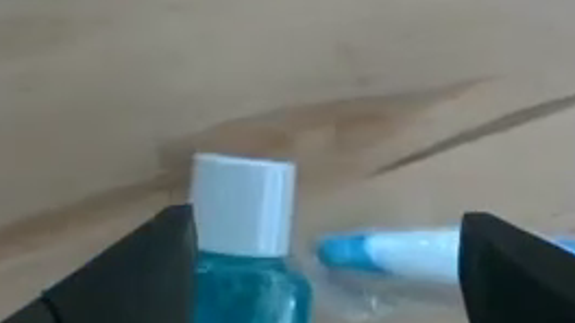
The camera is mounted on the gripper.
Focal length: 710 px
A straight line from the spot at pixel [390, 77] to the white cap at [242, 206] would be 2.1 in long.
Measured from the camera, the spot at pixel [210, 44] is 6.4 in away.
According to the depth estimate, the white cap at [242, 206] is 5.9 in from the camera.
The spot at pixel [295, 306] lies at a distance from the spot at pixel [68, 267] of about 2.0 in.
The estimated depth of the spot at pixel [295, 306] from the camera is 6.2 in.
